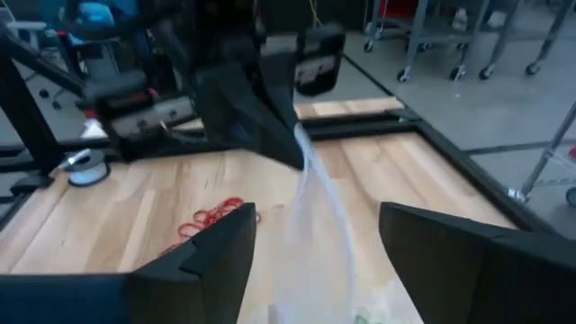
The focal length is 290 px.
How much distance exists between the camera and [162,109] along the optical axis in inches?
7.29

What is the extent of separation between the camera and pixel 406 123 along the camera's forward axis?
0.628 metres

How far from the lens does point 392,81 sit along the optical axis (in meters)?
2.940

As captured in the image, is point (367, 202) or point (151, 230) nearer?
point (151, 230)

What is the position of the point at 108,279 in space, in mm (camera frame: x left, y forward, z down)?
(22, 35, 14)

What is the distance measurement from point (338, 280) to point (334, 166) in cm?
22.9

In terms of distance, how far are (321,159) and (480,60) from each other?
139.42 inches

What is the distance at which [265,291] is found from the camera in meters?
0.336

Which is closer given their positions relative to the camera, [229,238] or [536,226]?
[229,238]

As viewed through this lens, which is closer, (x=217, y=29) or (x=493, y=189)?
(x=217, y=29)

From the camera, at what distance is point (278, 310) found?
316mm

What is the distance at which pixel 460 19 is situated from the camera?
3.229m

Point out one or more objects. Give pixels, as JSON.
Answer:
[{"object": "hanging bag", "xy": [319, 207]}]

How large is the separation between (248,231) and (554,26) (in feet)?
13.636

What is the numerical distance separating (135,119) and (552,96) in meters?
3.467

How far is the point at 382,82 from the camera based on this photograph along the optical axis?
2.924 metres

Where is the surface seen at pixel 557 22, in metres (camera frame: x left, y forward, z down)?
(-2.680, 2.907, -1.409)

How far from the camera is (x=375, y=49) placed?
386.6cm
